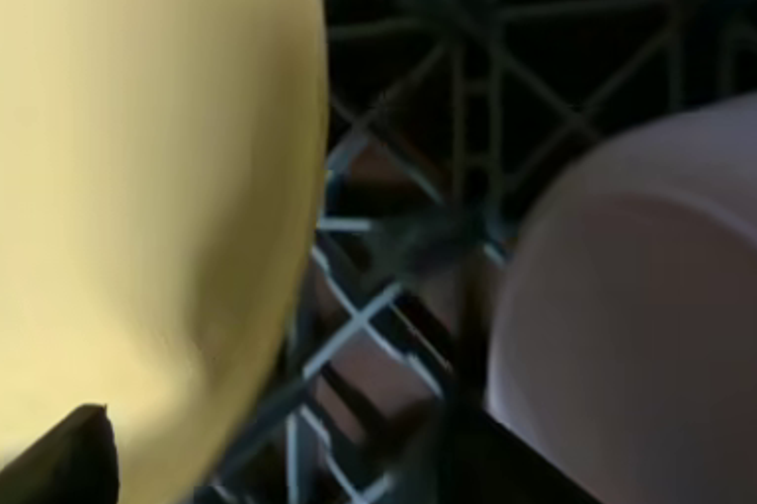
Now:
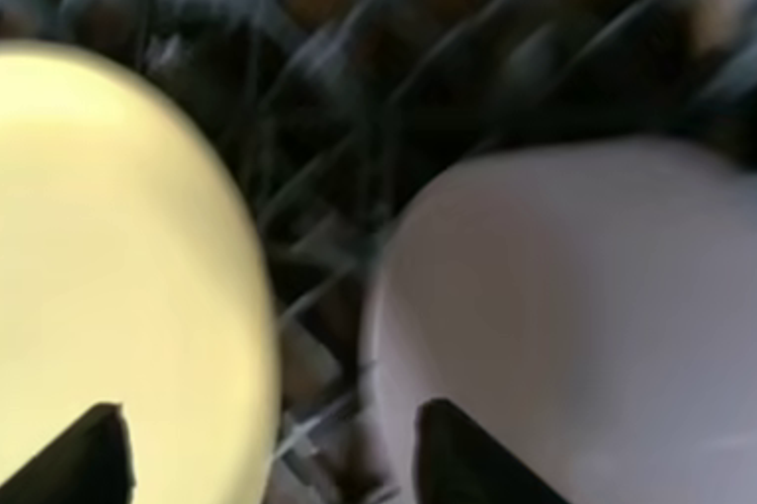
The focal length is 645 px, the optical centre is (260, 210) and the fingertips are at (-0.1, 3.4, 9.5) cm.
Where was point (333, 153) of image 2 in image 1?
[414, 76]
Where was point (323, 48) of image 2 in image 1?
out of view
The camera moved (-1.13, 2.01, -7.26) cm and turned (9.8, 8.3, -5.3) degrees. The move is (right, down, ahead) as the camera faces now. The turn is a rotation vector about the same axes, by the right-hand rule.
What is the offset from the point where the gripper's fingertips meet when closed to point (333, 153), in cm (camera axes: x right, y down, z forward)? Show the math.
Same point in image 1: (414, 76)
Lens distortion: small
Without the rotation = (414, 76) rotated by (-9.8, -8.3, 5.3) degrees = (322, 200)
Parallax in y = 200 - 153 = 47 px
Pixels from centre = 200 - 210 = -10 px
Depth = (focal length × move down - pixels from centre × move ahead) / parallax = (645 × 2.01 - (-10) × (-7.26)) / 47 = (1296.45 - 72.6) / 47 = 1223.85 / 47 = 26.0 cm
Right of the camera = (x - centre x) × depth / focal length = (333 - 260) × 26.0 / 645 = 2.9 cm
Down from the camera = (y - centre y) × depth / focal length = (153 - 210) × 26.0 / 645 = -2.3 cm
Offset = (right, down, depth) - fingertips = (2.9, -2.3, 26.0) - (-0.1, 3.4, 9.5) = (3.0, -5.7, 16.5) cm
Between the fingers? no
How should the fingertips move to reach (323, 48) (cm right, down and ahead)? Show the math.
Same point in image 1: out of view, so can't triangulate
Depth by eye ≈ 27.0 cm
Right of the camera = (x - centre x) × depth / focal length = (323 - 260) × 27.0 / 645 = 2.6 cm
Down from the camera = (y - centre y) × depth / focal length = (48 - 210) × 27.0 / 645 = -6.8 cm
Offset = (right, down, depth) - fingertips = (2.6, -6.8, 27.0) - (-0.1, 3.4, 9.5) = (2.7, -10.2, 17.5) cm
Between the fingers? no
